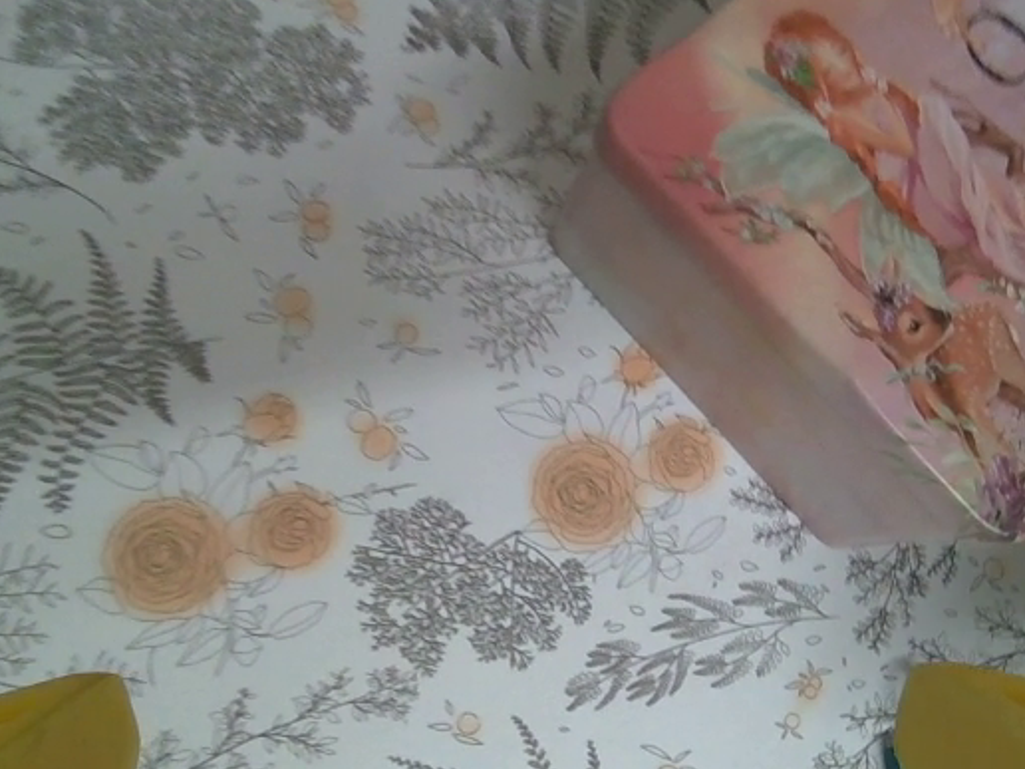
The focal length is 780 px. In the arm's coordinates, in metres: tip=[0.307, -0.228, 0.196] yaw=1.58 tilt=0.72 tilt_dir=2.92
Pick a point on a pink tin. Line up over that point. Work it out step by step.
Pink tin: at (851, 205)
Spot straight below the gripper: (411, 649)
Error right in the picture ≈ 0.123 m
Error up in the picture ≈ 0.129 m
Picture right, in the arm's axes = (cos(yaw), sin(yaw)) = (cos(1.58), sin(1.58)) = (-0.009, 1.000)
Picture up, in the arm's axes = (-sin(yaw), cos(yaw)) = (-1.000, -0.009)
Move = error right × picture right + error up × picture up = 0.123 × (-0.009, 1.000) + 0.129 × (-1.000, -0.009) = (-0.130, 0.122) m
New position = tip + move = (0.307, -0.228) + (-0.130, 0.122) = (0.177, -0.106) m
Distance to move = √((-0.130)² + 0.122²) = 0.178 m
Already lined up (within 0.02 m)? 0.178 ≥ 0.02, so no
